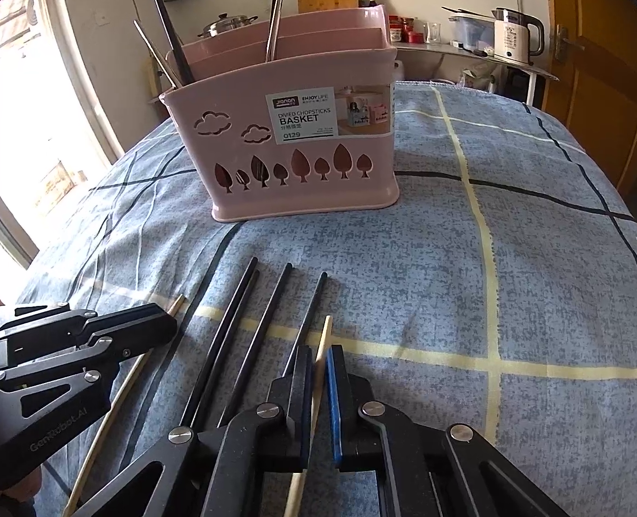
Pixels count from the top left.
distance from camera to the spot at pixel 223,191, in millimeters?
194
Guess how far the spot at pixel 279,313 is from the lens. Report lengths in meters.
0.145
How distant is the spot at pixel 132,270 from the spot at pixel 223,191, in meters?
0.097
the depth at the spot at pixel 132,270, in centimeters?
18.8
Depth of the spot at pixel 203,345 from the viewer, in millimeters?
137
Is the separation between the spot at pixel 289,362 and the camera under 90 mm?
no
